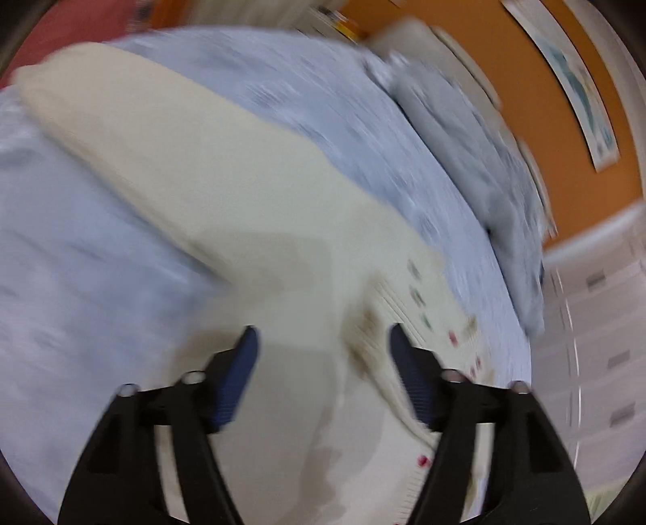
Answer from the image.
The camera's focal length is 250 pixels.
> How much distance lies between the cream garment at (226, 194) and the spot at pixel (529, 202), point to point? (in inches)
Roughly 66.9 in.
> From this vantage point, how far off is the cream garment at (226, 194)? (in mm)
Roughly 165 mm.
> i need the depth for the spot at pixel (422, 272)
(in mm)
Roughly 314 mm.
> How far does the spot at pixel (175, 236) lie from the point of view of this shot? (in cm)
Roughly 13.1 cm.
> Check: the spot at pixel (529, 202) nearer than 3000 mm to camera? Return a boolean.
True
